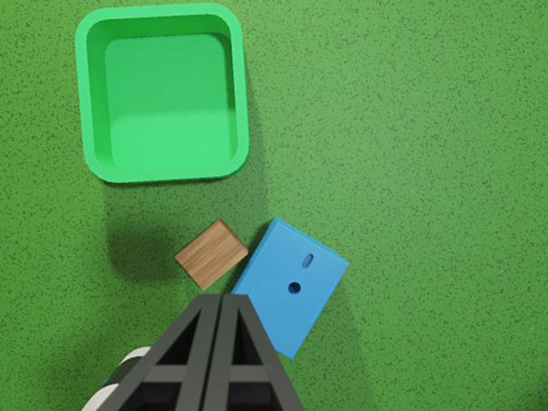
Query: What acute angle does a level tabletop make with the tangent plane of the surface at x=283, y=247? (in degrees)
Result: 0
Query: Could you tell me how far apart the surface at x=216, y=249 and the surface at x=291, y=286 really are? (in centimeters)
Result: 5.4
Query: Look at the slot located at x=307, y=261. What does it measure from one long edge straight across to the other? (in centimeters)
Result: 0.5
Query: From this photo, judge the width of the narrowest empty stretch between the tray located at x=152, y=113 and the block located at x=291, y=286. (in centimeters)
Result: 4.0
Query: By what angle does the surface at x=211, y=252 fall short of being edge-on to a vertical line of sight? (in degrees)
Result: 90
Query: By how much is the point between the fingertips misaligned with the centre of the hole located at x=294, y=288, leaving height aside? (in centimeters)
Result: 3.9
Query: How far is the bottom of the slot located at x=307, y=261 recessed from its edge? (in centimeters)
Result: 0.5
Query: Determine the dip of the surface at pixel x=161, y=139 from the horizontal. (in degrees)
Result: 0
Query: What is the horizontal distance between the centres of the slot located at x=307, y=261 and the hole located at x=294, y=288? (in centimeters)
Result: 1.8
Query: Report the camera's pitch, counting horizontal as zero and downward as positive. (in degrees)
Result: 87
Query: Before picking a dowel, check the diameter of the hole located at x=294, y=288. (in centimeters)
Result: 0.8
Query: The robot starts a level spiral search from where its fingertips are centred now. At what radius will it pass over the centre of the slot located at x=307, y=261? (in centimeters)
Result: 3.6
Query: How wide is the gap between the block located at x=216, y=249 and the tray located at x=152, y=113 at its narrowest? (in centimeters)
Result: 2.8
